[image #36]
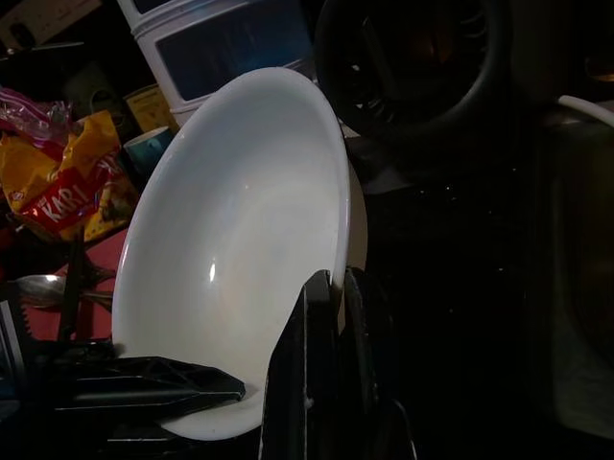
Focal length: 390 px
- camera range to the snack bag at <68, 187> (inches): 19
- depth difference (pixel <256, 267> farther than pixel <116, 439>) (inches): 2
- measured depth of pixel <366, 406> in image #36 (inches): 3
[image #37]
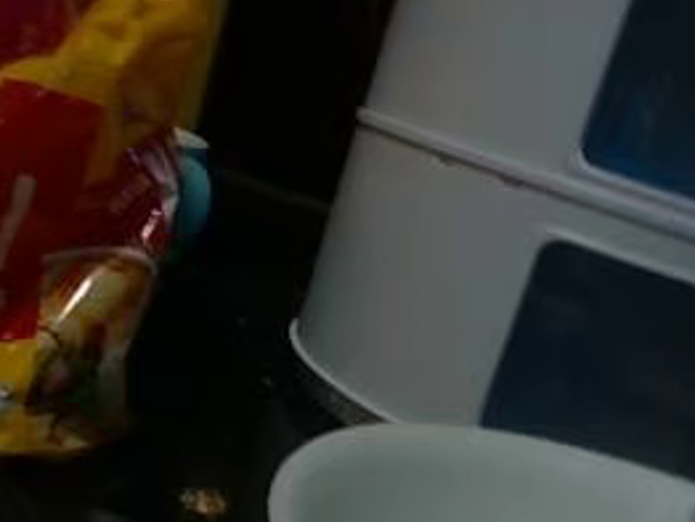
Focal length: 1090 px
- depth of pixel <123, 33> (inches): 11
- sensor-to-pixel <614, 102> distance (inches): 15
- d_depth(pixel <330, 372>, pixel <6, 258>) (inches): 6
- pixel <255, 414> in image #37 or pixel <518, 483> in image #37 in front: pixel <518, 483> in image #37
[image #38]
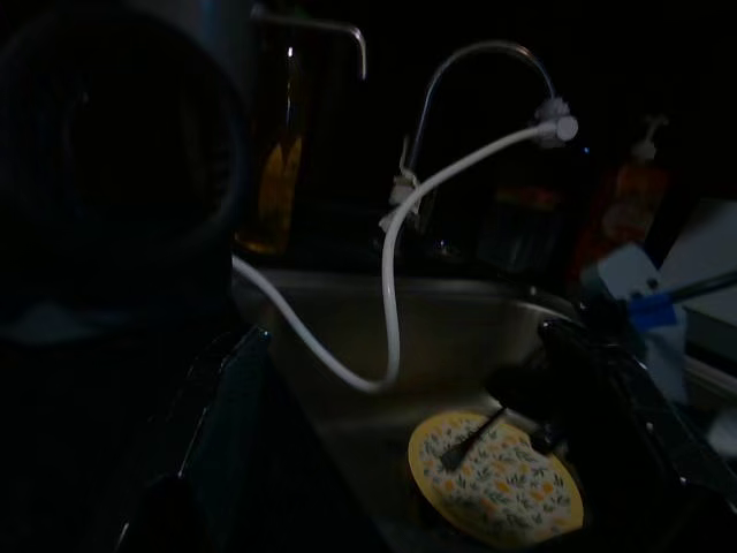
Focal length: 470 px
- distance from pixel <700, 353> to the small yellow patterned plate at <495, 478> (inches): 12
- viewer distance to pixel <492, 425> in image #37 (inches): 15
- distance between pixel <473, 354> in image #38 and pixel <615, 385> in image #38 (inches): 25
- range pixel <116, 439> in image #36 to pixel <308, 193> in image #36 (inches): 5
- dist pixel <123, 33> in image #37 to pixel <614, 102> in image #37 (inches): 7
